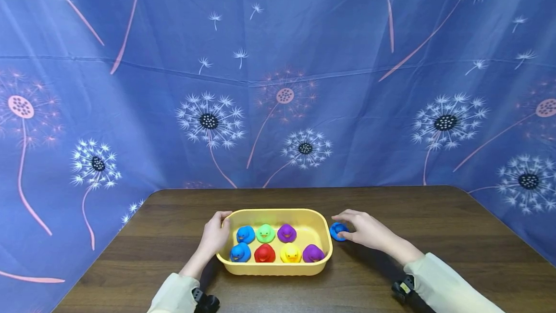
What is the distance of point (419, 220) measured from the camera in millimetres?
593

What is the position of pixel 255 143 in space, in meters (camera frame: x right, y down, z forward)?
(-0.063, -0.040, 0.629)

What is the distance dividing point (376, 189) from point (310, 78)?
455 millimetres

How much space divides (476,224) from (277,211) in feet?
1.72

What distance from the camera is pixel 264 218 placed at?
1.899 ft

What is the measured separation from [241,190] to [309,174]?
0.24 m

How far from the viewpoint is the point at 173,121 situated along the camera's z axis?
0.58 m

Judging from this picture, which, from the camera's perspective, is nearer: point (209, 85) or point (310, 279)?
point (310, 279)

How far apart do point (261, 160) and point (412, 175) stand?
1.600ft

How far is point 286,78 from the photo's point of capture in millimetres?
514

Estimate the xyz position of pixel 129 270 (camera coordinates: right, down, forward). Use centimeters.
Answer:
(-33.1, 28.2, 48.1)

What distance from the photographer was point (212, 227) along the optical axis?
47.5 centimetres

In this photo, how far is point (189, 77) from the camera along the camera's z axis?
514mm

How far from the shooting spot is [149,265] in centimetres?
49.6

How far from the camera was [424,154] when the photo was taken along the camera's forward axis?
2.240ft

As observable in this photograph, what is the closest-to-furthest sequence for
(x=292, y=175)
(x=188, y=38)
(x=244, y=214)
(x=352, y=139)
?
1. (x=188, y=38)
2. (x=244, y=214)
3. (x=352, y=139)
4. (x=292, y=175)

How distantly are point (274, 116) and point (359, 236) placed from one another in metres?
0.36

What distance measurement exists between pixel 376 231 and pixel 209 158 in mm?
484

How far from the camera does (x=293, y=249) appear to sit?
486 millimetres

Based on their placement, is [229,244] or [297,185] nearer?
[229,244]

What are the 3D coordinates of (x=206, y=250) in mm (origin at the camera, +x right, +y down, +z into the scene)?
(-138, 201, 422)

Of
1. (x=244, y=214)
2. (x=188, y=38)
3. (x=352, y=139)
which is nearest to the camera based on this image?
(x=188, y=38)

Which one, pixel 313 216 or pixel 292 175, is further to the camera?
pixel 292 175
